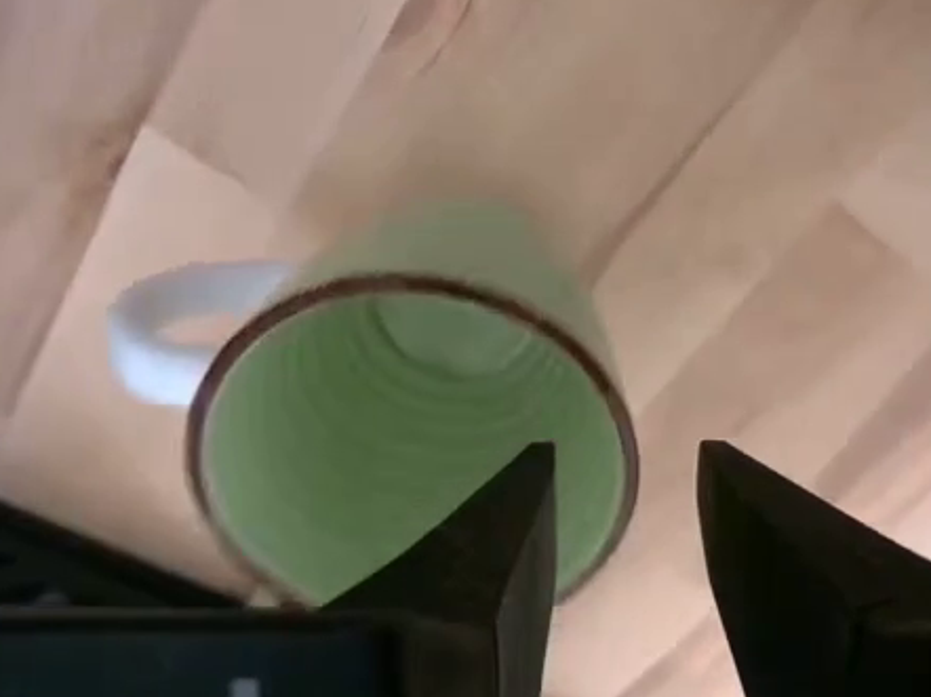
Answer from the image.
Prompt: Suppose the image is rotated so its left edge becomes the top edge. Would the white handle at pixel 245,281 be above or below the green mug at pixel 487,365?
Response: Above

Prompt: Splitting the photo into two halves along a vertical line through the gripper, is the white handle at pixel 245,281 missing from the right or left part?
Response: Right

